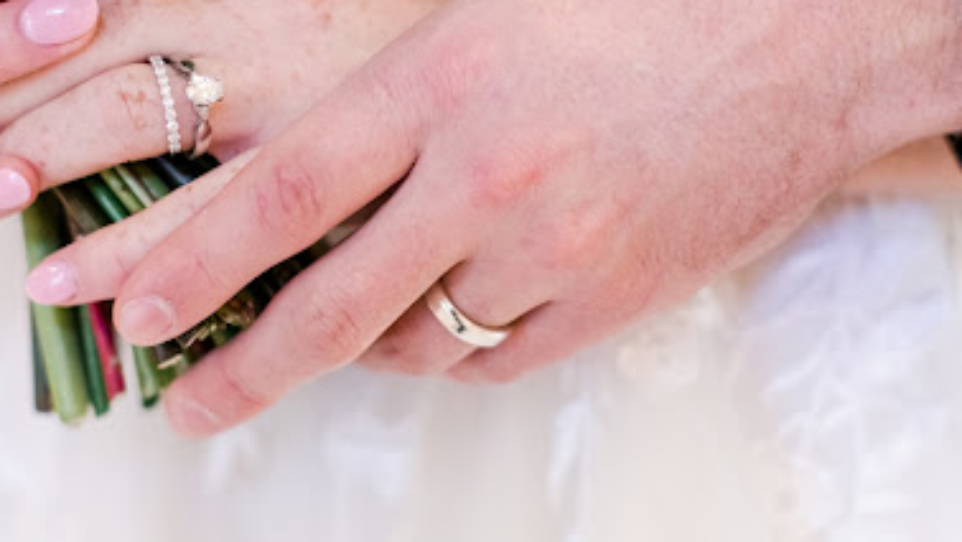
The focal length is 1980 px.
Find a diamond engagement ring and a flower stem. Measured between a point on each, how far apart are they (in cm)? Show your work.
Diamond engagement ring: at (166, 103), depth ≈ 36.4 cm
Flower stem: at (54, 316), depth ≈ 38.9 cm
Gap in the image plane ≈ 4.8 cm
Depth gap = 38.9 - 36.4 = 2.5 cm
Straight-line distance = √(gap in the image plane² + depth gap²) = √(4.8² + 2.5²) = 5.4 cm
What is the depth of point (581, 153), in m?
0.343
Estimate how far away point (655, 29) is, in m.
0.347
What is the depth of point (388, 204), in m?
0.348
